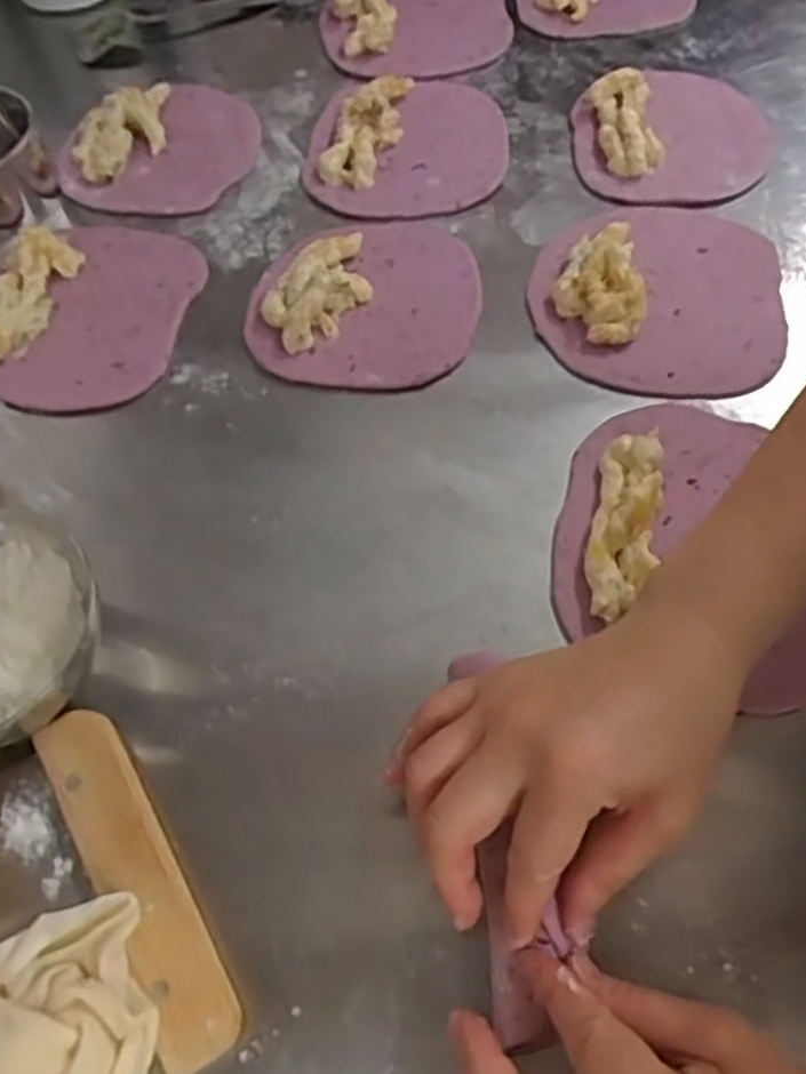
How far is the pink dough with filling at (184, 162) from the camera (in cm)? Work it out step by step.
Opposite edges: (63, 146), (259, 154)
Physical size ~ 13.1 cm
Apparent size = sqrt((259 - 63)**2 + (154 - 146)**2) = 196 px
Focal length ~ 870 px
Distance = focal length * physical size / apparent size = 870 * 13.1 / 196 = 58.1 cm
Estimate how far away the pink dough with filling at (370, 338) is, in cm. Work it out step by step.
Opposite edges: (248, 303), (483, 302)
Physical size ~ 13.7 cm
Apparent size = sqrt((483 - 248)**2 + (303 - 302)**2) = 235 px
Distance = focal length * physical size / apparent size = 870 * 13.7 / 235 = 50.7 cm
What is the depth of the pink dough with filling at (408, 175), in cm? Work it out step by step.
Opposite edges: (302, 167), (509, 158)
Physical size ~ 13.8 cm
Apparent size = sqrt((509 - 302)**2 + (167 - 158)**2) = 207 px
Distance = focal length * physical size / apparent size = 870 * 13.8 / 207 = 58.0 cm
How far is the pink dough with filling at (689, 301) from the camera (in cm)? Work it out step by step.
Opposite edges: (526, 302), (783, 304)
Physical size ~ 14.8 cm
Apparent size = sqrt((783 - 526)**2 + (304 - 302)**2) = 257 px
Distance = focal length * physical size / apparent size = 870 * 14.8 / 257 = 50.1 cm
